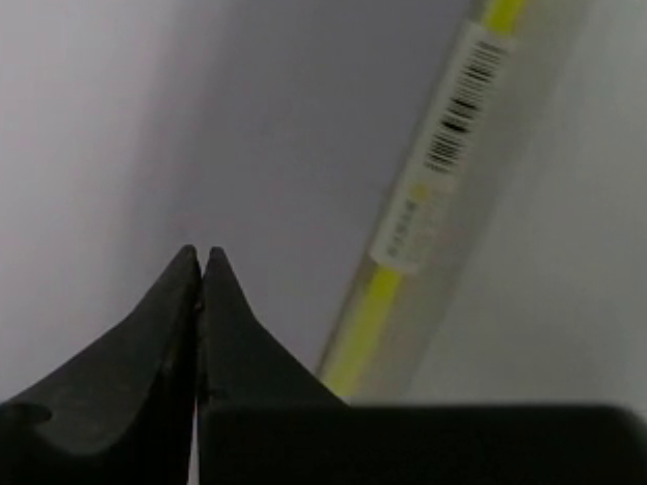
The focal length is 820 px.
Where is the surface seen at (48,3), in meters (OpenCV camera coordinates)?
(-0.063, -0.055, 0.177)

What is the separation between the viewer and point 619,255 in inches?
5.92

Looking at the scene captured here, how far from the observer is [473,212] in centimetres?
15.8

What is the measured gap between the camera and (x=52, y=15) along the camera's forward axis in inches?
7.01

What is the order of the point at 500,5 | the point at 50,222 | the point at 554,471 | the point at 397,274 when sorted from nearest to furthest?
the point at 554,471, the point at 500,5, the point at 397,274, the point at 50,222

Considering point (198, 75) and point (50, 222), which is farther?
point (50, 222)

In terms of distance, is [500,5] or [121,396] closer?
[121,396]

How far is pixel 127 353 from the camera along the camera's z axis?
9.5 centimetres

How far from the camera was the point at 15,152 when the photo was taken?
0.635 feet

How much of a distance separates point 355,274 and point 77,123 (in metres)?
0.074

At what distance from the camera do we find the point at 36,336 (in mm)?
208

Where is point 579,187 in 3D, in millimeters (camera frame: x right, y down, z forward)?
(45, -10, 149)

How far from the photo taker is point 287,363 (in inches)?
3.70

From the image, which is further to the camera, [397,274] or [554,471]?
[397,274]

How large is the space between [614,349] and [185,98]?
0.097 meters

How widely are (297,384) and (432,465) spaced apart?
2.19 inches

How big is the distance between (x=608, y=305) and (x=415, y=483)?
0.129 meters

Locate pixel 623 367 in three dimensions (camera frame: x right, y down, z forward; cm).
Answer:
(5.4, 2.2, 15.6)

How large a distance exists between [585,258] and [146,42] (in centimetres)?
9.8

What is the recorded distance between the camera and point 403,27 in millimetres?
150

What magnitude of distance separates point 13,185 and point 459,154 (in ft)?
0.364

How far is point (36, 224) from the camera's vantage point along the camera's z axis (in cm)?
19.7

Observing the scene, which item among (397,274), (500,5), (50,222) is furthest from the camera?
(50,222)
